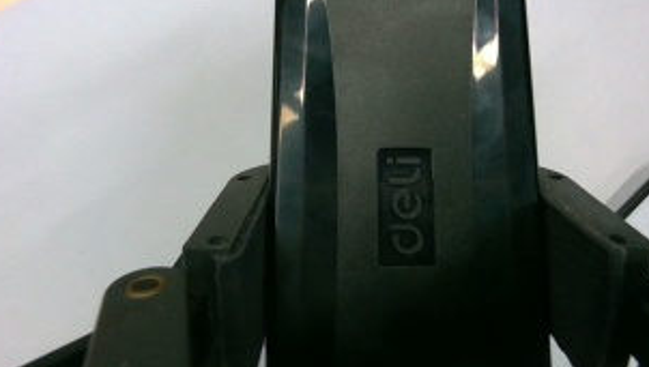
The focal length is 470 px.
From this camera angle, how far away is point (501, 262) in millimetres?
76

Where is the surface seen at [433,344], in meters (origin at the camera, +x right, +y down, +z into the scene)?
(0.018, 0.026, 0.075)

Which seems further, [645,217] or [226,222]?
[645,217]

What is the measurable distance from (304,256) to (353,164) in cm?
1.7

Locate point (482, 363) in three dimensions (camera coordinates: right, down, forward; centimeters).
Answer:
(2.6, 2.9, 7.5)

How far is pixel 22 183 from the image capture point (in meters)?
0.181

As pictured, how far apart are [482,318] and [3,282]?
16.7 centimetres

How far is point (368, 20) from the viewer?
82 mm

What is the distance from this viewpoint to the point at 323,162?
3.13 inches

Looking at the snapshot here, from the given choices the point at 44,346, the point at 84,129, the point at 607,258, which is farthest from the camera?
the point at 84,129

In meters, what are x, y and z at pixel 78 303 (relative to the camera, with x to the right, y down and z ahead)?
(-0.084, 0.041, 0.168)

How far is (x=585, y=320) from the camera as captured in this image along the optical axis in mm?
67

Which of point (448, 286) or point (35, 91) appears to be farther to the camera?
point (35, 91)

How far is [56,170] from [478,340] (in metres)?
0.168

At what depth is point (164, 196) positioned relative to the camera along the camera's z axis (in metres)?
0.179

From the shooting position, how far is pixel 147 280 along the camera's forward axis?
0.064 m

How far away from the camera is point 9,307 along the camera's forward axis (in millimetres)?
168

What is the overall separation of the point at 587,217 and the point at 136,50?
185 millimetres

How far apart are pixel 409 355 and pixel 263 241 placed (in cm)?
3.0

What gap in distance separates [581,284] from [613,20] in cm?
18.7

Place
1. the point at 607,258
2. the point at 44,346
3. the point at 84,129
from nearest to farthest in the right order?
the point at 607,258 < the point at 44,346 < the point at 84,129

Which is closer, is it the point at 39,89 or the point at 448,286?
the point at 448,286

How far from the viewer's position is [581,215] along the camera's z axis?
2.72 inches
